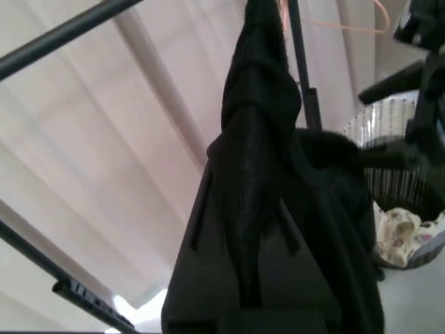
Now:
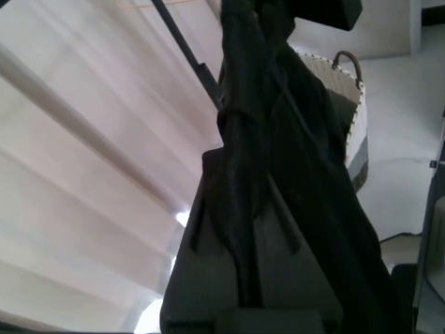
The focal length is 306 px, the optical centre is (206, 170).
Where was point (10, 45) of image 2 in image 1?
[142, 8]
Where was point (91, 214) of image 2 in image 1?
[152, 183]
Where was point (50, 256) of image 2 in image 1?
[105, 206]
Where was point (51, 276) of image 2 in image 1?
[99, 223]
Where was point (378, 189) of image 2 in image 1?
[444, 274]
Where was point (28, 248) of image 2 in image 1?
[91, 193]
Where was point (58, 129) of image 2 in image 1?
[154, 97]
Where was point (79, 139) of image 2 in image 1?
[167, 112]
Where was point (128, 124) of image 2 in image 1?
[216, 112]
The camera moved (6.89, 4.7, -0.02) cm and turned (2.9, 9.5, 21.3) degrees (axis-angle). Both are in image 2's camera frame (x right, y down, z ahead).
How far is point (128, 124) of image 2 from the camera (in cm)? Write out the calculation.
Match in image 1: (216, 112)
Lens distortion: small
Corrected for the turn = (216, 112) rotated by (-2.9, -9.5, -21.3) degrees = (147, 137)
Disparity in x = 147 - 128 = 19 px
Pixels from centre = 147 - 206 = -59 px
Depth = (focal length * move right - pixels from centre * move ahead) / disparity = (306 * 6.89 - (-59) * (-0.02)) / 19 = (2108.34 - 1.18) / 19 = 2107.16 / 19 = 110.9 cm
